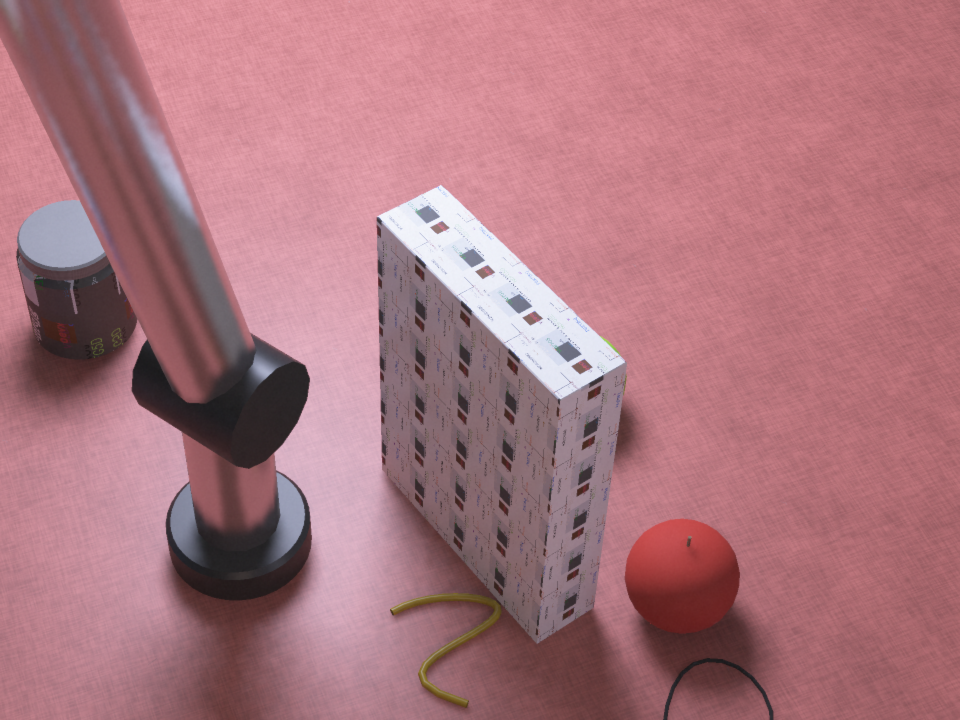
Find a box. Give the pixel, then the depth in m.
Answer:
(495, 410), 1.202 m

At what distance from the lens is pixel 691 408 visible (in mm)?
1482

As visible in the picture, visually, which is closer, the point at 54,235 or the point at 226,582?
the point at 226,582

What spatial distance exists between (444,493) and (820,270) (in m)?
0.447

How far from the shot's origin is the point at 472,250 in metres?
1.200

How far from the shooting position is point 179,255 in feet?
3.481

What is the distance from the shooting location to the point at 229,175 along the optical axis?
1.650 meters

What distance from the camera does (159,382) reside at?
1212 millimetres

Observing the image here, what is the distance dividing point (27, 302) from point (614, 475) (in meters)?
0.499

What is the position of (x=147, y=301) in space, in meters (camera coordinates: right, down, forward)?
(-0.202, -0.036, 1.093)

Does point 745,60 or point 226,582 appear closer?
point 226,582

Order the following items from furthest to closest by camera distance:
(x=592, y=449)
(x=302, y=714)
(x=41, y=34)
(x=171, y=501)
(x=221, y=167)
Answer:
(x=221, y=167)
(x=171, y=501)
(x=302, y=714)
(x=592, y=449)
(x=41, y=34)

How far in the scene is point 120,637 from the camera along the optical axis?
1.323 metres

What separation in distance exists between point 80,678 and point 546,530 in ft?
1.185

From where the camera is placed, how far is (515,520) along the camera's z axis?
1.258 m

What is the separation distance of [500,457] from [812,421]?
358mm

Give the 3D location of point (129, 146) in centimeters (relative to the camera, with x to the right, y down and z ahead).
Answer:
(-18.9, -11.5, 97.0)

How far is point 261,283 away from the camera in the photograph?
1.562 m
